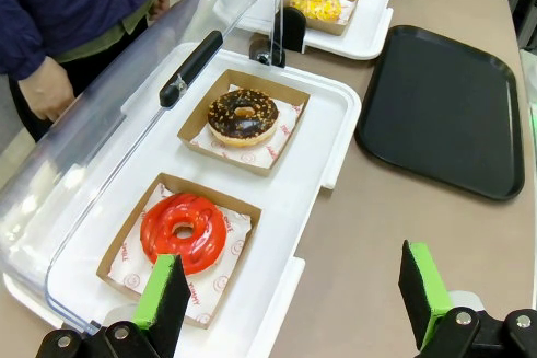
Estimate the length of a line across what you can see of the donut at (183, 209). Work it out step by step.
Actual size ≈ 9.0 cm
Edge pixels: (143, 218), (223, 245)
Apparent size = √((223 - 143)² + (245 - 218)²) = 84 px
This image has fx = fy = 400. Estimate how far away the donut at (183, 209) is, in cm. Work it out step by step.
Distance = focal length · actual size / apparent size = 400 · 9.0 / 84 = 42.9 cm
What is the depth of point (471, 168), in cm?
51.3
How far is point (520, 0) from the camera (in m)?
1.664
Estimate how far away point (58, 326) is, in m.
0.341
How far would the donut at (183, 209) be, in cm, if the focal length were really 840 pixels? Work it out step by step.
Distance = focal length · actual size / apparent size = 840 · 9.0 / 84 = 90.0 cm
